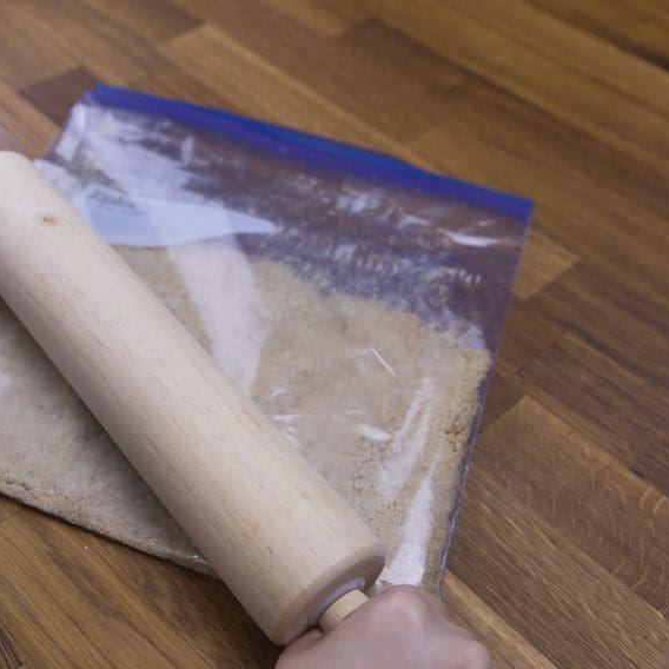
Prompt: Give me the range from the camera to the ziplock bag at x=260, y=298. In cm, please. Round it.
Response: 65 centimetres

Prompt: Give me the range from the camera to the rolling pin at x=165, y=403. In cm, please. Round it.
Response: 55 centimetres

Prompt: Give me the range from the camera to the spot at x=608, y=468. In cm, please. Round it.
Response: 60 centimetres

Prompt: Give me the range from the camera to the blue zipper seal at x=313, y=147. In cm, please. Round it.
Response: 72 centimetres

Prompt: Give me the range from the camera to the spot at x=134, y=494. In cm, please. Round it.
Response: 58 centimetres

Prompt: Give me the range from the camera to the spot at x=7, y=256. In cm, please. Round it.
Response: 61 centimetres

